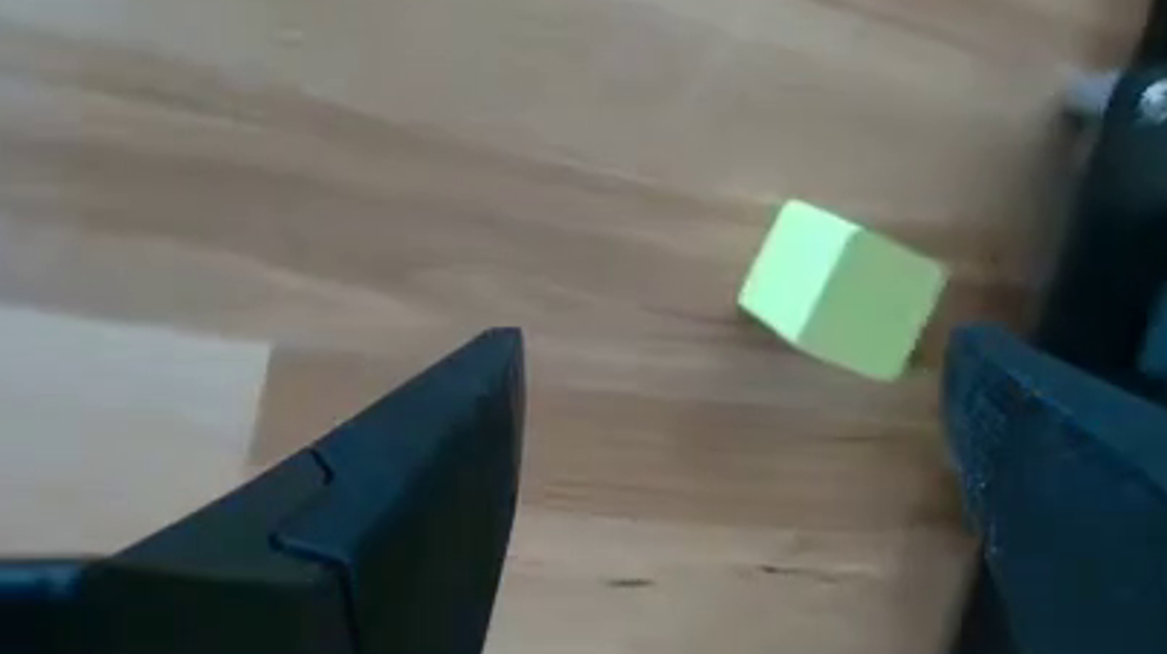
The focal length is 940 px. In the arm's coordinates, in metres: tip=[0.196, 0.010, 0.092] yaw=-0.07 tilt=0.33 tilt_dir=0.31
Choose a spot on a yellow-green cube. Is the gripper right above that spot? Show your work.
Yellow-green cube: pixel (844, 290)
Where the gripper would land: (549, 176)
Offset right in the picture: about 0.060 m
Offset up in the picture: about -0.024 m
Picture right, in the arm's axes = (cos(yaw), sin(yaw)) = (cos(-0.07), sin(-0.07)) = (0.998, -0.070)
Picture up, in the arm's axes = (-sin(yaw), cos(yaw)) = (0.070, 0.998)
Move = offset right * picture right + offset up * picture up = 0.060 * (0.998, -0.070) + (-0.024) * (0.070, 0.998) = (0.058, -0.028) m
Goal = tip + move = (0.196, 0.010) + (0.058, -0.028) = (0.254, -0.018) m
Distance to move = sqrt(0.058^2 + (-0.028)^2) = 0.064 m
Lined up (within 0.02 m)? 0.064 >= 0.02, so no
